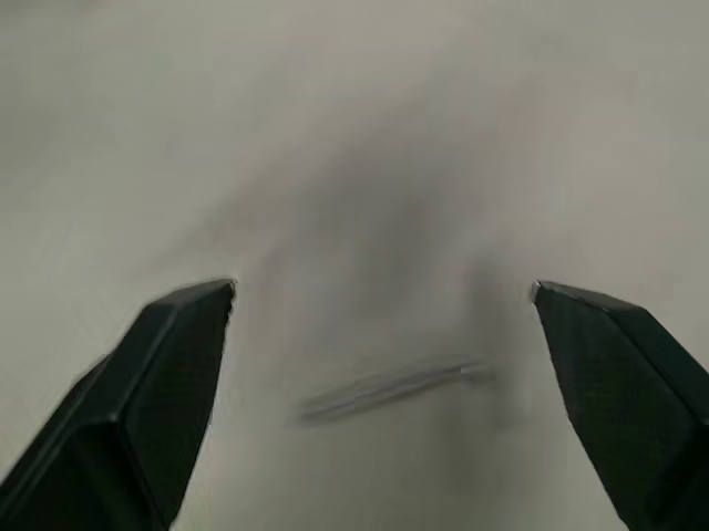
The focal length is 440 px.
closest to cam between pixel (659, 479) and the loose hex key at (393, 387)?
Pixel (659, 479) is closer.
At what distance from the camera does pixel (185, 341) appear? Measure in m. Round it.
The depth is 0.07 m.
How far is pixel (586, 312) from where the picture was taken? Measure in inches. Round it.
The camera is 3 in from pixel (586, 312).
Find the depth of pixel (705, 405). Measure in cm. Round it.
That's 6 cm.
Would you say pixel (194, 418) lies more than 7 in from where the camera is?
No
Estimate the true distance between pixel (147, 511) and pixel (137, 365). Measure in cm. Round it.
Estimated: 2 cm.
